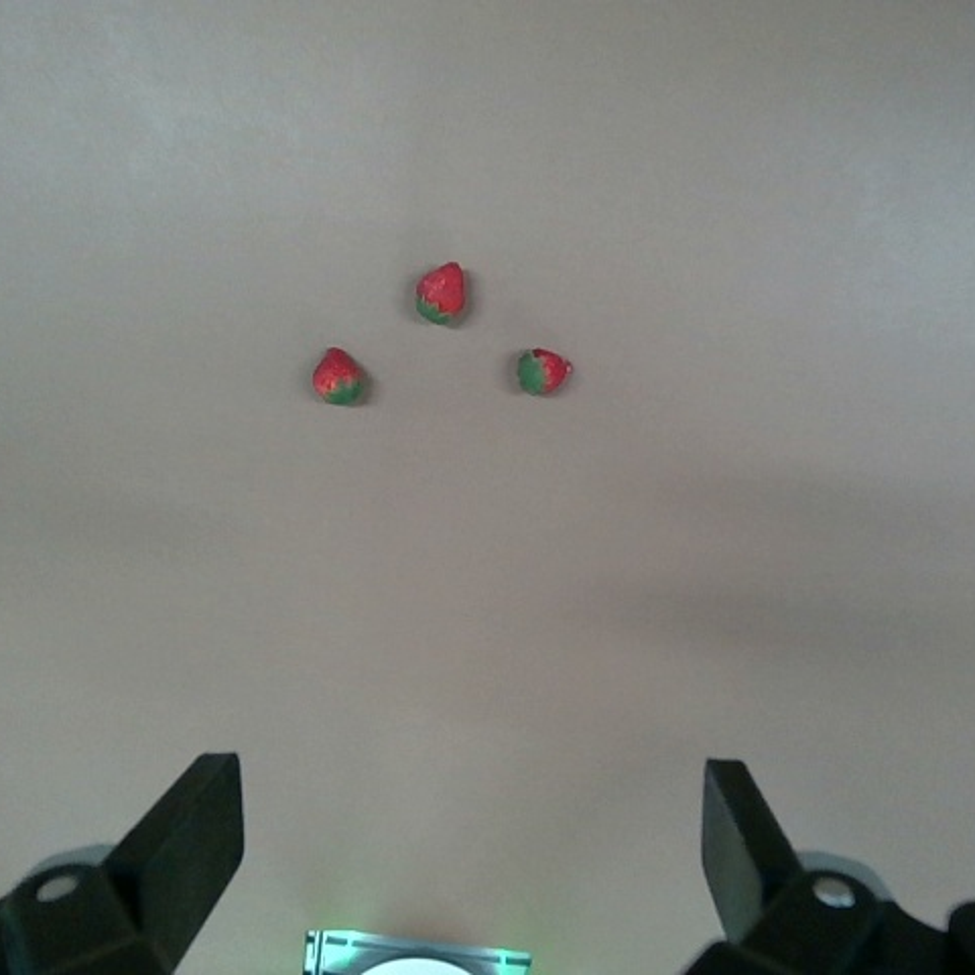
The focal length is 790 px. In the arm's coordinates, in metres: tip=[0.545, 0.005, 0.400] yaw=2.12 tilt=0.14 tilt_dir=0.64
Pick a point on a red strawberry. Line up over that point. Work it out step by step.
Red strawberry: at (338, 376)
Where the gripper would land: (502, 430)
Gap right in the picture ≈ -0.108 m
Gap up in the picture ≈ 0.042 m
Picture right, in the arm's axes = (cos(yaw), sin(yaw)) = (cos(2.12), sin(2.12)) = (-0.522, 0.853)
Picture up, in the arm's axes = (-sin(yaw), cos(yaw)) = (-0.853, -0.522)
Move = gap right · picture right + gap up · picture up = -0.108 · (-0.522, 0.853) + 0.042 · (-0.853, -0.522) = (0.021, -0.114) m
New position = tip + move = (0.545, 0.005) + (0.021, -0.114) = (0.566, -0.109) m
Length of the move = √(0.021² + (-0.114)²) = 0.116 m
Already lined up (within 0.02 m)? 0.116 ≥ 0.02, so no
